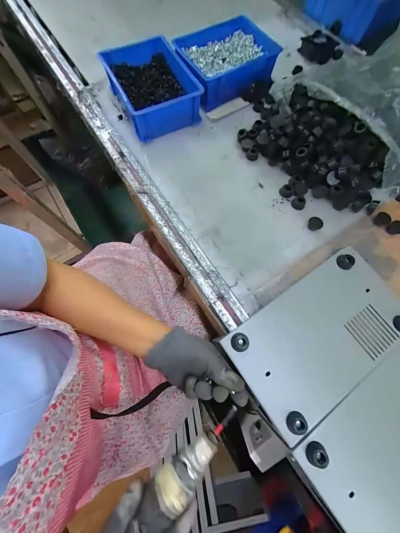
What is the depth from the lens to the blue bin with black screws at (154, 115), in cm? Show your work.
Edge pixels: (136, 42), (173, 132)
Actual size across the line of sight ≈ 20.4 cm
Size in the image = √((173 − 136)² + (132 − 42)²) = 97 px
Focal length ≈ 210 px
Depth = focal length × actual size ÷ size in the image = 210 × 20.4 ÷ 97 = 44.2 cm
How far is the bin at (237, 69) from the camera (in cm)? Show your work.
Edge pixels: (194, 76), (273, 39)
Actual size across the line of sight ≈ 19.8 cm
Size in the image = √((273 − 194)² + (76 − 39)²) = 87 px
Depth = focal length × actual size ÷ size in the image = 210 × 19.8 ÷ 87 = 47.8 cm
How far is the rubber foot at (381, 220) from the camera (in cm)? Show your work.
Edge pixels: (372, 219), (391, 219)
Actual size across the line of sight ≈ 3.5 cm
Size in the image = 391 − 372 = 19 px
Depth = focal length × actual size ÷ size in the image = 210 × 3.5 ÷ 19 = 38.7 cm
